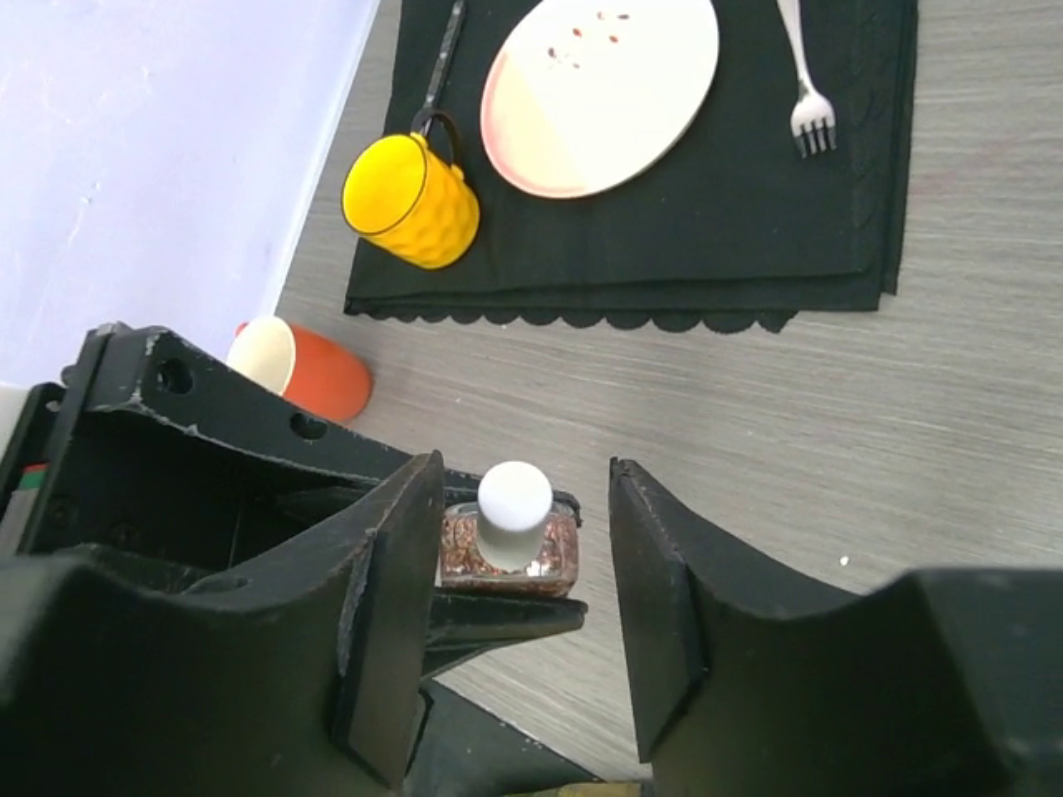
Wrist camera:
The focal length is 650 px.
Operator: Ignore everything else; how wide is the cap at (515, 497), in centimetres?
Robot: 1.4
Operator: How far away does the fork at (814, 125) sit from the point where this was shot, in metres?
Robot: 0.440
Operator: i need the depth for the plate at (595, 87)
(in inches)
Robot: 20.9
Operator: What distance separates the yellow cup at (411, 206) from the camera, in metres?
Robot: 0.496
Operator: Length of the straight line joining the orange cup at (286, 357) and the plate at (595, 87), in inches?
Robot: 13.4
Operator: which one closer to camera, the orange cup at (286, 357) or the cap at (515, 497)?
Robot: cap
